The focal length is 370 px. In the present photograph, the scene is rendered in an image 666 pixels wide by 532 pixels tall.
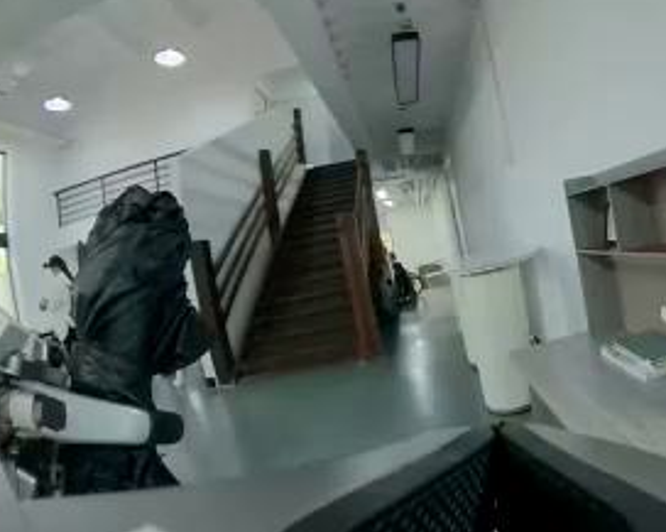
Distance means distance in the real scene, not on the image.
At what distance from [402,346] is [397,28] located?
8.843ft

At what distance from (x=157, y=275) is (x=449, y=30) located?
3.051 metres

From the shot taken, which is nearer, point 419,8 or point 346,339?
point 419,8

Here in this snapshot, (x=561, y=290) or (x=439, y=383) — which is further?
(x=439, y=383)

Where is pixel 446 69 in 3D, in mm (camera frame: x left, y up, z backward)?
(-955, 1882, -3176)

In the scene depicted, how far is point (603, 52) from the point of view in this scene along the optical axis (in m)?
0.852

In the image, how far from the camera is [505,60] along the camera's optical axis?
181.0 centimetres

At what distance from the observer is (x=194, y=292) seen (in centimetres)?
357.3

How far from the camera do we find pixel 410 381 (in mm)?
2507

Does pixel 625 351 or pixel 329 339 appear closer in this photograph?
pixel 625 351

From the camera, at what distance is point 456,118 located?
12.193 ft

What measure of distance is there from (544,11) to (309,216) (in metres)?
4.410

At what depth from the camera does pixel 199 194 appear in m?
3.882

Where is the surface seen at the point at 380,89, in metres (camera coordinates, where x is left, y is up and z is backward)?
(-0.389, 1.797, -3.633)

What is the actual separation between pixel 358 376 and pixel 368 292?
751 mm

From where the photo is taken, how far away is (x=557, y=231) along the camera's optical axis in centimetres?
156.3

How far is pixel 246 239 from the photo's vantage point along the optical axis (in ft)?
15.040
